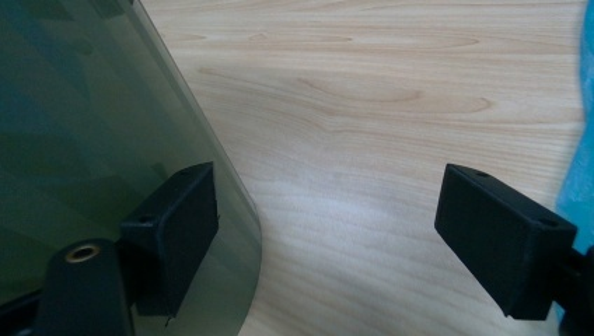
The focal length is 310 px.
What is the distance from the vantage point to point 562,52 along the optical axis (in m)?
0.194

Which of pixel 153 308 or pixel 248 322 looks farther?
pixel 248 322

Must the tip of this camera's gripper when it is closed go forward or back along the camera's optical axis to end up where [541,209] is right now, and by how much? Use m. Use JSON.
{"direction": "back", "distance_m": 0.043}

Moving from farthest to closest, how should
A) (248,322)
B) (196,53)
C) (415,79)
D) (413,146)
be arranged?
1. (196,53)
2. (415,79)
3. (413,146)
4. (248,322)

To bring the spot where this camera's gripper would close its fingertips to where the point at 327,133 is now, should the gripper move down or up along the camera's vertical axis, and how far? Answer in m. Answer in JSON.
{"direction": "up", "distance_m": 0.030}

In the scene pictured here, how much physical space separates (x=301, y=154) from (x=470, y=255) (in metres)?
0.132

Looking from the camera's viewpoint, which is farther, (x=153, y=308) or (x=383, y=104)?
(x=383, y=104)

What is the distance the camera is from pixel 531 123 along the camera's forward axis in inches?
6.71

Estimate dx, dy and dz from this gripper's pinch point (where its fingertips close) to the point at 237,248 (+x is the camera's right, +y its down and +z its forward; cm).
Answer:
(-3.5, 2.9, 2.3)

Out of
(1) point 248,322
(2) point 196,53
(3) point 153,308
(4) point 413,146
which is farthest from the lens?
(2) point 196,53

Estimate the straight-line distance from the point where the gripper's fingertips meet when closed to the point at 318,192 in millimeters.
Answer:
71

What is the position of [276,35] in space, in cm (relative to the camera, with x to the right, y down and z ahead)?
(-2.0, -13.3, 30.6)

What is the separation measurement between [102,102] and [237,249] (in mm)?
79

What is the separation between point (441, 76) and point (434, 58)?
0.071 ft

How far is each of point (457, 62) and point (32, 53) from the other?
0.232m

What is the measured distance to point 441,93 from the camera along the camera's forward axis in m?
0.202

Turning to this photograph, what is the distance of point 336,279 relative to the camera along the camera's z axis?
15.0 centimetres

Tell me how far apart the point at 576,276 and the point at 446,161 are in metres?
0.118

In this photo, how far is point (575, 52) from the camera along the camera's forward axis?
191mm

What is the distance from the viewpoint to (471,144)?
173 millimetres

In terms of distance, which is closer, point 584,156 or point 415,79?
point 584,156

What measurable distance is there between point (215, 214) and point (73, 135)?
4.4 centimetres

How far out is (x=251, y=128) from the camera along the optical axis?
0.766 ft

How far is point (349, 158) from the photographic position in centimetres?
19.1

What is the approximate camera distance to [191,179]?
85mm

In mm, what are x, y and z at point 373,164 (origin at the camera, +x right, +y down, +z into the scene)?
(46, -2, 184)

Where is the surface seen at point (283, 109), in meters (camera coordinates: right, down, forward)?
(-0.010, -0.045, 0.236)
